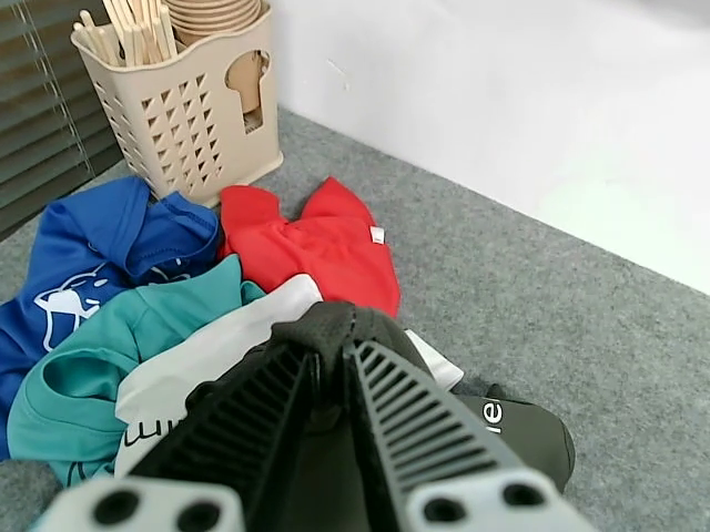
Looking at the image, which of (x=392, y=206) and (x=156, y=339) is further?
(x=392, y=206)

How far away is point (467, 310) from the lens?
0.414 metres

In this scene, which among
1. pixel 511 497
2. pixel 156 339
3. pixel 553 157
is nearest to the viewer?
pixel 511 497

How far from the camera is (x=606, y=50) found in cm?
37.0

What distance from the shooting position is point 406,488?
0.079m

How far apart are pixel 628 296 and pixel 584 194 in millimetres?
97

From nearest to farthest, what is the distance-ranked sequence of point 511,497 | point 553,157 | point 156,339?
1. point 511,497
2. point 156,339
3. point 553,157

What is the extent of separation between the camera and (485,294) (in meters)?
0.425

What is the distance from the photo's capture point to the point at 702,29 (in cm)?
32.8

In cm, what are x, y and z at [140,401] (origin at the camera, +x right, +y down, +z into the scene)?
(-11.3, 7.7, 27.8)

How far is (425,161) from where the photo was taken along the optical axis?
0.528m

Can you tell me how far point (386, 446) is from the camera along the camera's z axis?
89 millimetres

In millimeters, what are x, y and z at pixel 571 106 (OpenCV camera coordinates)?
(183, -125, 412)

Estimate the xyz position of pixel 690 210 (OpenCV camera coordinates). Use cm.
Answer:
(28.0, -4.1, 41.1)

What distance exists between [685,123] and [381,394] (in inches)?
15.18

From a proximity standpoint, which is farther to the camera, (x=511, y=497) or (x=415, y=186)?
(x=415, y=186)

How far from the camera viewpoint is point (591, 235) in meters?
0.474

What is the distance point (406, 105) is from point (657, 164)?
22.6cm

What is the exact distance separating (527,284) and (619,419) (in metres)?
0.124

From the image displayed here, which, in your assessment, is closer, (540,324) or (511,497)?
(511,497)

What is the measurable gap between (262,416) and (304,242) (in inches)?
12.00

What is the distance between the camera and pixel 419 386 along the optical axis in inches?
4.07

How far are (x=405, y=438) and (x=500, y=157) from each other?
1.416 ft
